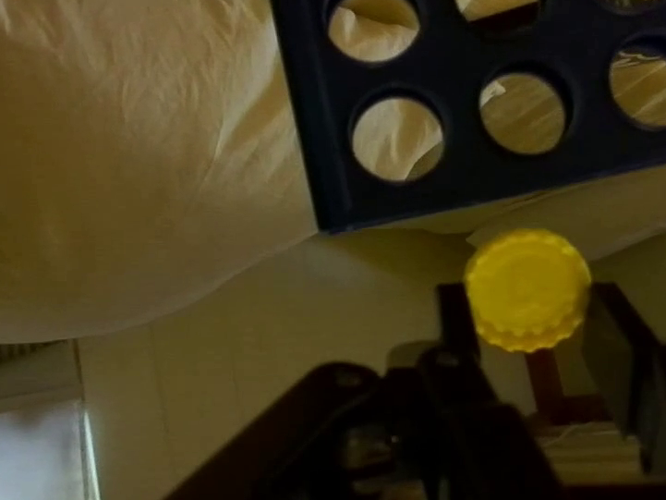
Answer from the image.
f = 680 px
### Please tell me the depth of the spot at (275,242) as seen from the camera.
56.9 centimetres

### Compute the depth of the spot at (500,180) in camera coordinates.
17.0 centimetres

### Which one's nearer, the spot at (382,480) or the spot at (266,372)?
the spot at (382,480)

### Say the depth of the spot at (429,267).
191.5 centimetres

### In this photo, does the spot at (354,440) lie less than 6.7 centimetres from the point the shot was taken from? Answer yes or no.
no

